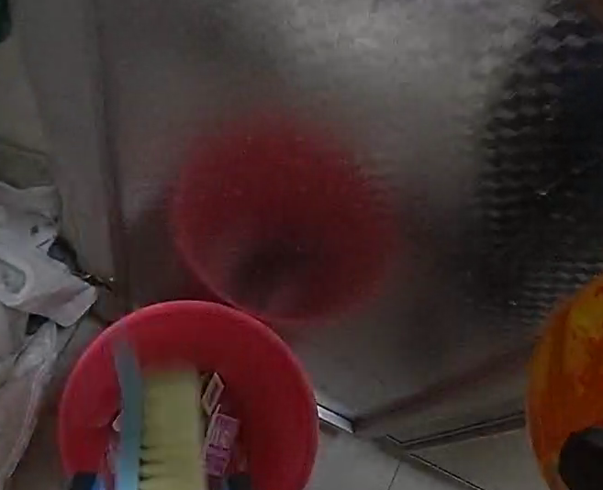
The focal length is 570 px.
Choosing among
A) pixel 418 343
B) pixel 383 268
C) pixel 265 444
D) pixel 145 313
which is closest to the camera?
pixel 383 268

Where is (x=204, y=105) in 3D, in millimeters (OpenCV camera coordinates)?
(-46, -71, 276)

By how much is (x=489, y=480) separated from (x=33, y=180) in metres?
0.628

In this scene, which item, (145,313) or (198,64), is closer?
(198,64)

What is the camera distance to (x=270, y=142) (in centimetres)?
28.5

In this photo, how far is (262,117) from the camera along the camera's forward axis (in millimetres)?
271

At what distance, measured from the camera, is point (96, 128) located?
29.8 centimetres

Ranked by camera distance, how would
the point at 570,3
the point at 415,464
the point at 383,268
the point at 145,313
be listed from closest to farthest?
the point at 570,3 < the point at 383,268 < the point at 145,313 < the point at 415,464

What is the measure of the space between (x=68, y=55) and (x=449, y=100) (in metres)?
0.176

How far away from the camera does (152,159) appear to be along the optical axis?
0.331 meters

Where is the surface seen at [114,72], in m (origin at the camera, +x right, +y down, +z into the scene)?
(-0.090, -0.091, 0.267)

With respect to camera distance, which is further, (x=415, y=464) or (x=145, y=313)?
(x=415, y=464)

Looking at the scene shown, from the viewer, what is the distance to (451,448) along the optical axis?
2.053 feet

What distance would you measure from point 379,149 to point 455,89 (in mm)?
57

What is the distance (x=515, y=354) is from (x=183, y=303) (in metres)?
0.279

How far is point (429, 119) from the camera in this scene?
0.233m

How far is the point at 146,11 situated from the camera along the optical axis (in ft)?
0.745

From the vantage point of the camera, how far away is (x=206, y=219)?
1.232 ft

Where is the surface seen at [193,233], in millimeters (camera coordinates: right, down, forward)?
(-77, -9, 399)

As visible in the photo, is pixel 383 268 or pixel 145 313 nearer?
pixel 383 268

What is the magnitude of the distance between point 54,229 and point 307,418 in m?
0.283

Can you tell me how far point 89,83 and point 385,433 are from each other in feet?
1.588

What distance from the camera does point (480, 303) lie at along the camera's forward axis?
337 mm
